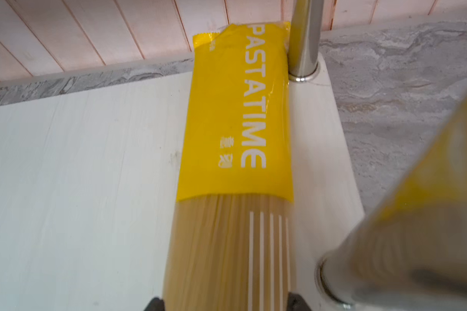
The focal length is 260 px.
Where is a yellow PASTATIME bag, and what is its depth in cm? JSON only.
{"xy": [236, 157], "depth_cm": 16.9}
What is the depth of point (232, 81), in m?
0.202
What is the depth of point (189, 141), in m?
0.193
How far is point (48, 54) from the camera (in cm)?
40.5
